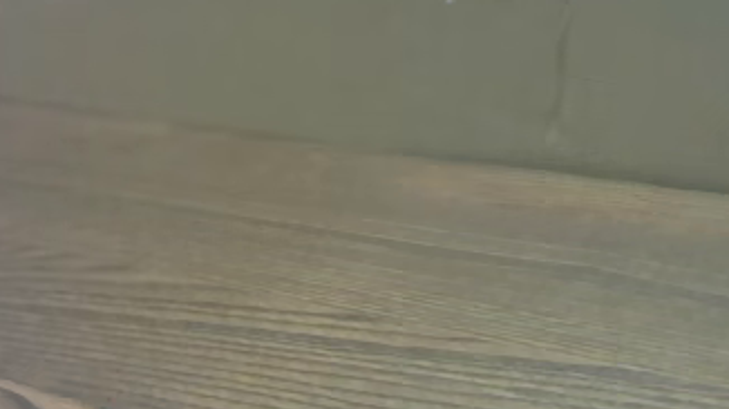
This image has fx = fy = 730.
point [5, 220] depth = 61 cm
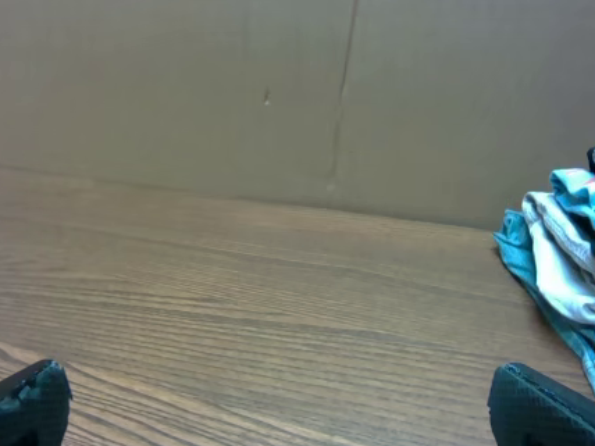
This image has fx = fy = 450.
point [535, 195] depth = 48 cm
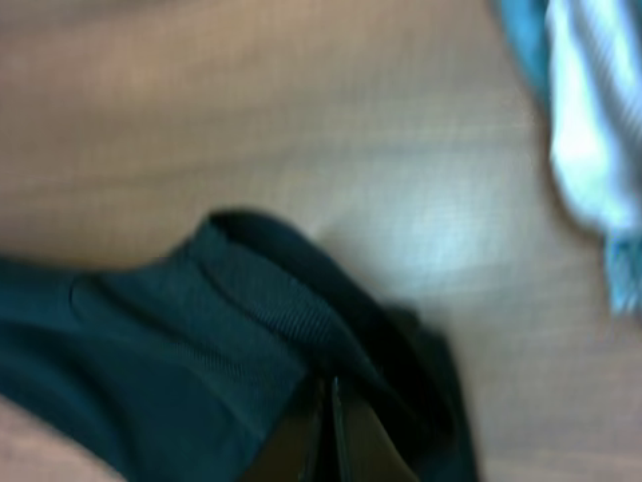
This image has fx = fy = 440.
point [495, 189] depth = 29 cm
